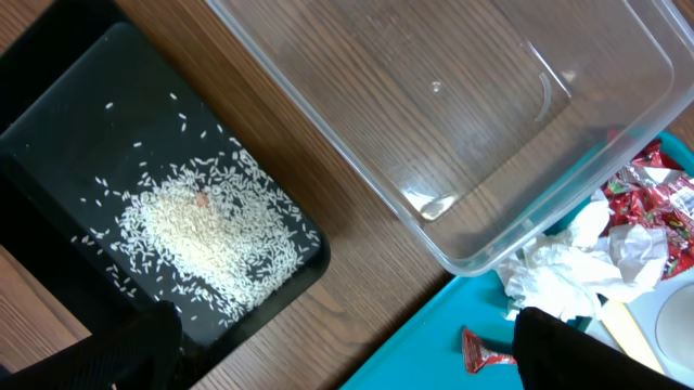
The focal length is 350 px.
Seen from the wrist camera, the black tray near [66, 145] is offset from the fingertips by 9.2 inches to the left.
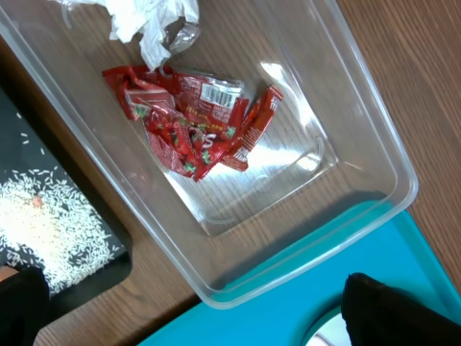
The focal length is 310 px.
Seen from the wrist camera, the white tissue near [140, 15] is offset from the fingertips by 1.6 inches to the left.
